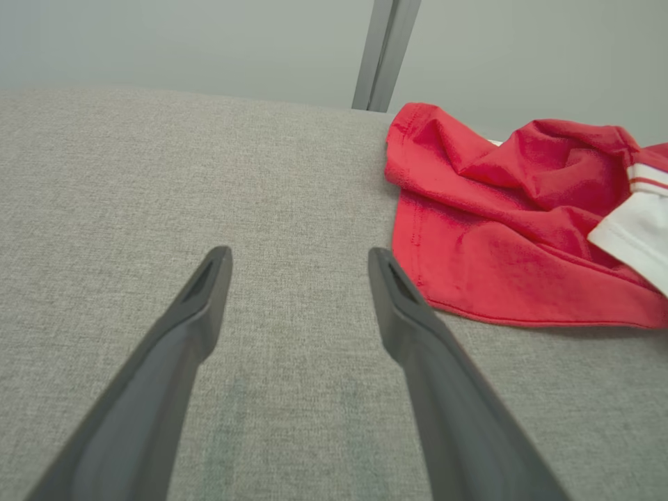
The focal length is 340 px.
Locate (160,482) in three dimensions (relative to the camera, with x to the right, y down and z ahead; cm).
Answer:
(-3.2, 4.4, 6.0)

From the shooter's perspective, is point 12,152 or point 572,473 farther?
point 12,152

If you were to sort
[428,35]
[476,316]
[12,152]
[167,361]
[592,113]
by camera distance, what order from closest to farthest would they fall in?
[167,361], [476,316], [12,152], [428,35], [592,113]

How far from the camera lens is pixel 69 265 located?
6.29 inches

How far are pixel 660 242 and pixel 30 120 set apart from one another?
1.492 ft

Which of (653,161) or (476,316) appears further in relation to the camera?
(653,161)

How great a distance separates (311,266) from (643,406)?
17.5cm

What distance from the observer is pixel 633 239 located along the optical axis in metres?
0.206

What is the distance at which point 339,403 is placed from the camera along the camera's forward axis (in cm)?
14.7

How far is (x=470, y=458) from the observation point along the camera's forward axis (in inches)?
2.35

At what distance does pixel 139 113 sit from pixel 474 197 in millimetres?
293

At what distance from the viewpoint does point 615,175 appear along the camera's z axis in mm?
243

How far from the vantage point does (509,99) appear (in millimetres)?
701

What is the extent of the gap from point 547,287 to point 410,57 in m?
0.565

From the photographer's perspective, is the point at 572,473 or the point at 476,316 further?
the point at 476,316

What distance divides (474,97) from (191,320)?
756mm

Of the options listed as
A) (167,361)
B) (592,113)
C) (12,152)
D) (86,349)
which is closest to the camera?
(167,361)

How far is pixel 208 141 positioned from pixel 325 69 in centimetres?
43.0

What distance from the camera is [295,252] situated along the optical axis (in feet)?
0.651

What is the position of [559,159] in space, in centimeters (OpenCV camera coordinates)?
(17.3, -7.0, 27.7)

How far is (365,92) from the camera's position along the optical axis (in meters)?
0.654

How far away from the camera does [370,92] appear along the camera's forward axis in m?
0.656

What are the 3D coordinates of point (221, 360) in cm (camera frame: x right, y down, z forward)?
(-4.9, 4.8, 14.7)
